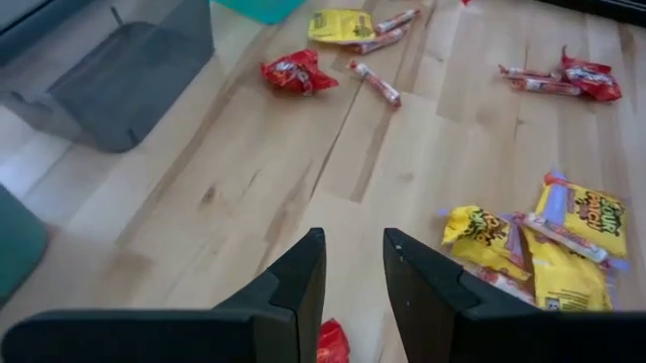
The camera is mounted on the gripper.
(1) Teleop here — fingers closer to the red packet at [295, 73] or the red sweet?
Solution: The red sweet
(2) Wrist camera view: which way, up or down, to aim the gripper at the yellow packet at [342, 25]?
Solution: Up
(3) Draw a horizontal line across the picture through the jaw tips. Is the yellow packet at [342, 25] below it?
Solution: Nope
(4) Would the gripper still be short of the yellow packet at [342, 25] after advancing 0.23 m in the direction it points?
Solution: Yep
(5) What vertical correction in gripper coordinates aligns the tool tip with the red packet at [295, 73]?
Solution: 0.048 m up
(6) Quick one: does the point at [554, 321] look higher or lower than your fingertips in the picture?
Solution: Lower
